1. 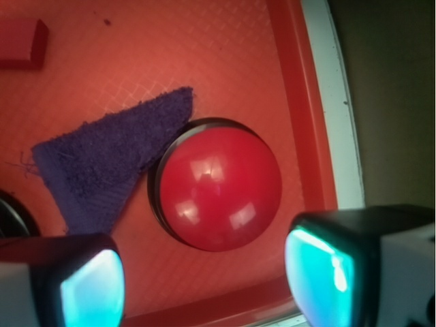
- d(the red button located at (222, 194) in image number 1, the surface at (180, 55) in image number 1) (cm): 10.0
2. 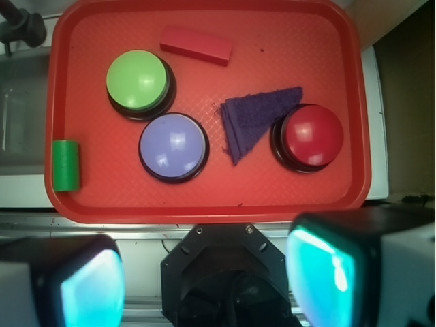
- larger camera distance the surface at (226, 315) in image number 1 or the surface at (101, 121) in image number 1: surface at (226, 315) in image number 1
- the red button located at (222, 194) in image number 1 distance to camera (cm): 12.5
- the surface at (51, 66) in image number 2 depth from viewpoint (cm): 27.3
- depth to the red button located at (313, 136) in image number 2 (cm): 25.4
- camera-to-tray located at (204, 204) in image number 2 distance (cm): 28.5
